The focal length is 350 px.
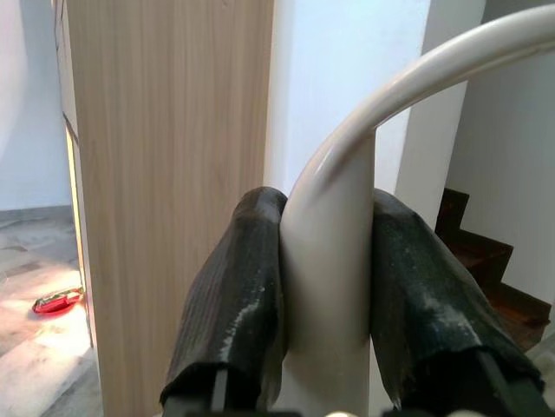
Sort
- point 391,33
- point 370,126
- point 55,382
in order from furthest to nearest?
1. point 55,382
2. point 391,33
3. point 370,126

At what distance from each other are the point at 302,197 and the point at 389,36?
2.047ft

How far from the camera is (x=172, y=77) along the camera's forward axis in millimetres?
795

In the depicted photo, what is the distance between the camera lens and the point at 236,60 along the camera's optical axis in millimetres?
860

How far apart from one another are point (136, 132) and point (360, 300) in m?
0.808

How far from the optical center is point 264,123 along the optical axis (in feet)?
3.077

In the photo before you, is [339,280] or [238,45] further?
[238,45]

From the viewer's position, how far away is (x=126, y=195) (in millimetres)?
810

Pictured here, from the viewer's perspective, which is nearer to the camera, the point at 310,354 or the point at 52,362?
the point at 310,354

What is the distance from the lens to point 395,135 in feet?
1.955

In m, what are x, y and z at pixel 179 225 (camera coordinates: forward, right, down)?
(0.893, -0.251, 0.055)

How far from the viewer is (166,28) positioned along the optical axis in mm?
767

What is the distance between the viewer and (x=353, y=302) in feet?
0.235

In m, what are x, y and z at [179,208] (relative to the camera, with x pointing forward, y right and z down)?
(0.880, -0.247, 0.011)

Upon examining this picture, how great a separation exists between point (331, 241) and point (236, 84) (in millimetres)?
869

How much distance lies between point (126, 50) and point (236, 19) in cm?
27.2

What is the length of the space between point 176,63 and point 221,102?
13.3cm

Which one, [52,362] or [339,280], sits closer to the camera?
[339,280]

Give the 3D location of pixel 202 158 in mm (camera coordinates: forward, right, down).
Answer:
(875, -187, -112)

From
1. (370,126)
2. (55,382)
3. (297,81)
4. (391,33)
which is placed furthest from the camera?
(55,382)

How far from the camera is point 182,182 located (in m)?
0.867

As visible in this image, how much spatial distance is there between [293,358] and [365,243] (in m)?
0.030

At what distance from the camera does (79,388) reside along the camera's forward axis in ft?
3.622
